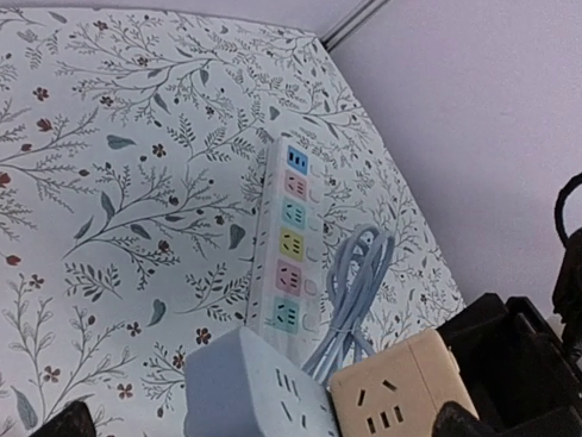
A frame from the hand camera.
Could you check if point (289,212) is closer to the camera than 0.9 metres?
yes

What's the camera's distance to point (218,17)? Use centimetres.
Maybe 60.2 centimetres.

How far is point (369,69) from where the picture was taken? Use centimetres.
83.2 centimetres.

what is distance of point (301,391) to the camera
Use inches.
5.9 inches from the camera.

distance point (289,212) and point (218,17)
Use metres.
About 0.367 metres, straight-line.

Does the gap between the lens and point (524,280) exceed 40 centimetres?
yes

